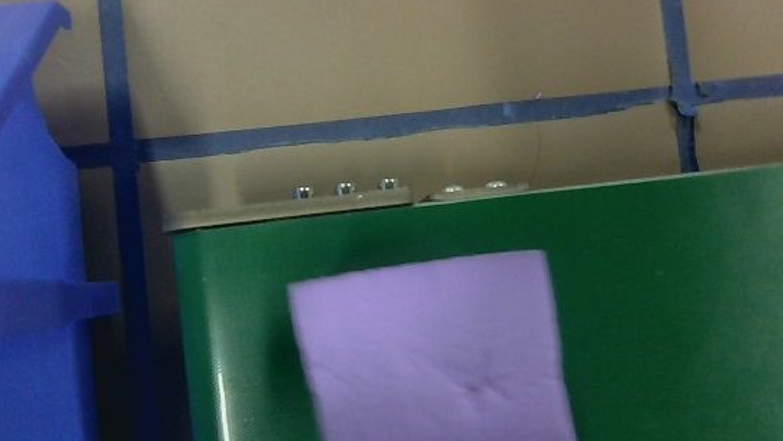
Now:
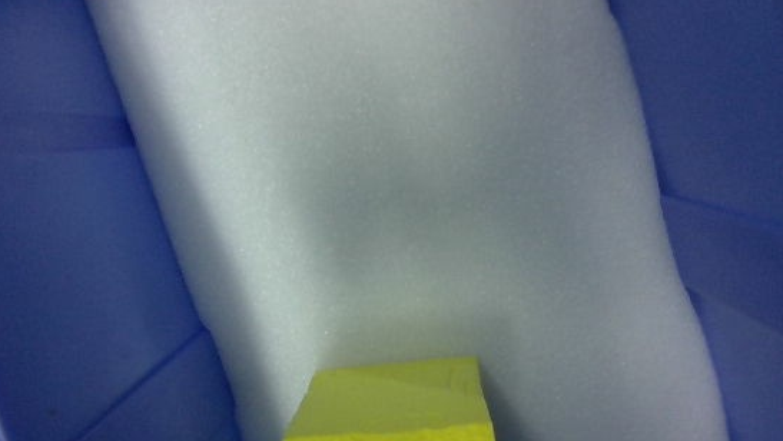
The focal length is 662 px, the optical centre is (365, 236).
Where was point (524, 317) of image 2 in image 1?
out of view
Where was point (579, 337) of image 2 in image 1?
out of view
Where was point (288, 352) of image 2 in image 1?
out of view
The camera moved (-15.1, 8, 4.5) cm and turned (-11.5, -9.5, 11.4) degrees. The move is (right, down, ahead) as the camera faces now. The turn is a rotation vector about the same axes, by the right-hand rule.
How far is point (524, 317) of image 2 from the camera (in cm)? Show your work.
In image 1: out of view, so can't triangulate
Depth by eye ≈ 22.3 cm
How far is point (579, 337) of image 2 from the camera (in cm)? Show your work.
In image 1: out of view, so can't triangulate
Depth by eye ≈ 22.1 cm
